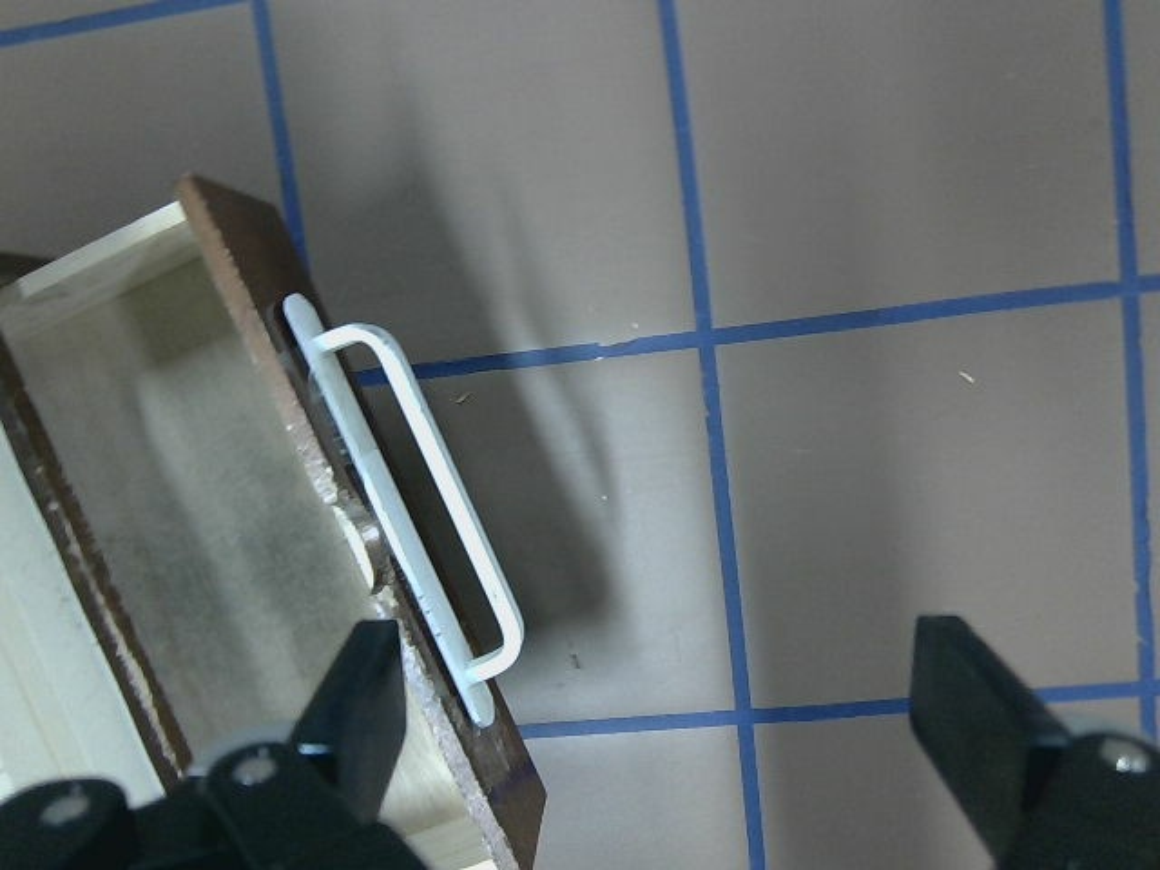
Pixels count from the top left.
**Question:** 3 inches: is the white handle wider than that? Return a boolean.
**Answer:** false

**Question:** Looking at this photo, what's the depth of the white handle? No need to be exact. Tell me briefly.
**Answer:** 14 inches from the camera.

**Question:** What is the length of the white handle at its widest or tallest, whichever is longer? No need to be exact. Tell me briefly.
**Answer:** 6 inches or so.

